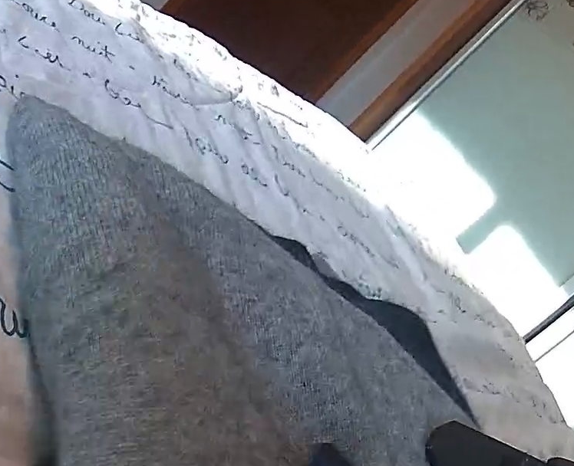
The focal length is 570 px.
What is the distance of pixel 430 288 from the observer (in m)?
0.535

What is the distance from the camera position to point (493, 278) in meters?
1.205

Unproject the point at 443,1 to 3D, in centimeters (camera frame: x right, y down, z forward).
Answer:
(76.8, -112.0, 252.1)

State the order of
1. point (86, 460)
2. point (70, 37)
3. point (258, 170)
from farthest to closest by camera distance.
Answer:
point (258, 170)
point (70, 37)
point (86, 460)

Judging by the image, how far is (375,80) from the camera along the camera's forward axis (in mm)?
2650

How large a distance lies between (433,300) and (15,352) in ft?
1.396

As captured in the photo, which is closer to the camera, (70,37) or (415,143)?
(70,37)

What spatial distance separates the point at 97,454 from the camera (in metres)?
0.108

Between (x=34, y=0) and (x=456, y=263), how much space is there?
23.44 inches

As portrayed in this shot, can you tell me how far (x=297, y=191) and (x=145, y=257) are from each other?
0.974 feet

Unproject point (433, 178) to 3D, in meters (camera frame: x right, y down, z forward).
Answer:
(0.380, -0.147, 1.445)

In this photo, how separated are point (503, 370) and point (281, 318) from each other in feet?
1.439

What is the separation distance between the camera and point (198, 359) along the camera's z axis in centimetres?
14.2

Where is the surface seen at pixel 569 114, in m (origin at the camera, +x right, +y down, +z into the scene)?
(0.674, -0.298, 1.228)

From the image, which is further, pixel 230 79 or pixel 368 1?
pixel 368 1

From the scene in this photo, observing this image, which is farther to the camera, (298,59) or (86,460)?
(298,59)

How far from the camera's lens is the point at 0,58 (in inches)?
10.15

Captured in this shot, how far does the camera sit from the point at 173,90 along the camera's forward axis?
16.34 inches

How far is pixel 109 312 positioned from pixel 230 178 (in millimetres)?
232

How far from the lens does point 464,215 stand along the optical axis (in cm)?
133.1

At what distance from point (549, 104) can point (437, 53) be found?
39.1 cm

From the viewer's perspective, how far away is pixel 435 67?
1572 millimetres

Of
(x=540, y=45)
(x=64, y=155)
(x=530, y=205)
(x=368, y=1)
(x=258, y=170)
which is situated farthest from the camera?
(x=368, y=1)
